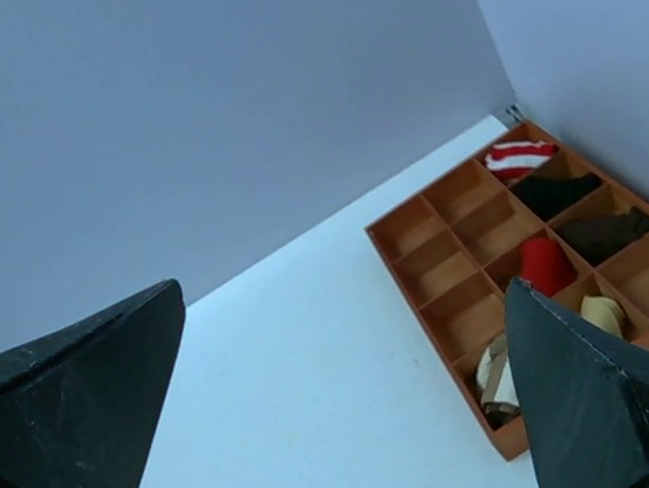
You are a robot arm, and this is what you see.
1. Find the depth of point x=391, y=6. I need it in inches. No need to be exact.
28 in
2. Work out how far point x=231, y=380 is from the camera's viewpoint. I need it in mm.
771 mm
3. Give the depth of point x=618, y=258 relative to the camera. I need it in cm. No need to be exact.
53 cm
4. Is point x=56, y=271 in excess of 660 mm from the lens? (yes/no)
yes
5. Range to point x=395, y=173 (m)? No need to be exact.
0.86 m
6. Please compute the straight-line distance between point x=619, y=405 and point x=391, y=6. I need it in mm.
714 mm
